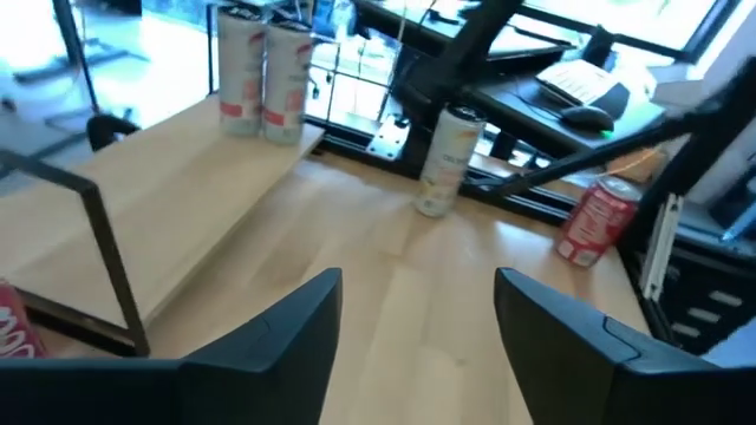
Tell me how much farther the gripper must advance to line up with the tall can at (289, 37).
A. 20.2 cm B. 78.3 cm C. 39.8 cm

C.

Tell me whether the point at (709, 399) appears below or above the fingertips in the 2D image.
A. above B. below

B.

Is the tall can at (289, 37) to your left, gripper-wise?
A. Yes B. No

A.

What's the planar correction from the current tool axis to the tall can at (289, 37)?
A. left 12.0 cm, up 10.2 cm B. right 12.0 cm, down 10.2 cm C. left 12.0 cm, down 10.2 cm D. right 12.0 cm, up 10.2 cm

A.

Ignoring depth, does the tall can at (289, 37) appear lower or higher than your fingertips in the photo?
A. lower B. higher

B.

